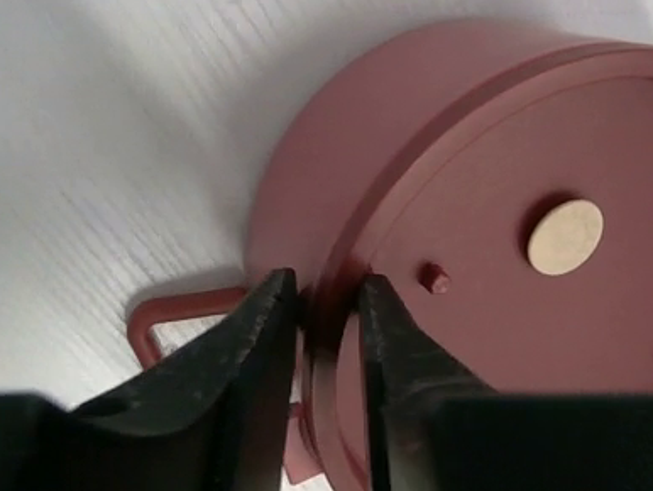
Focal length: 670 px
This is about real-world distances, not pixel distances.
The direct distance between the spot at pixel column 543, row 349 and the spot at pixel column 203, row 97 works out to 12.1cm.
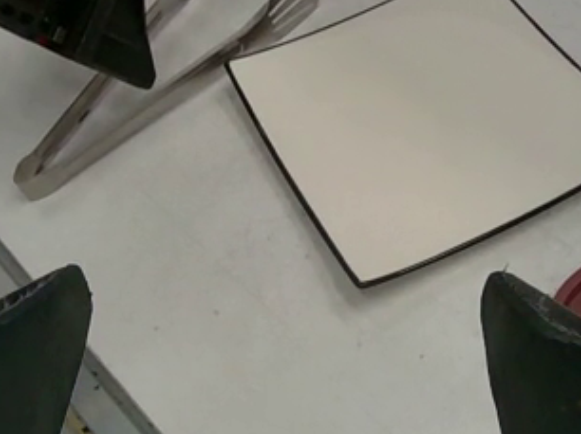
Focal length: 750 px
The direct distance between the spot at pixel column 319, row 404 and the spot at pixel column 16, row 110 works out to 33.8cm.
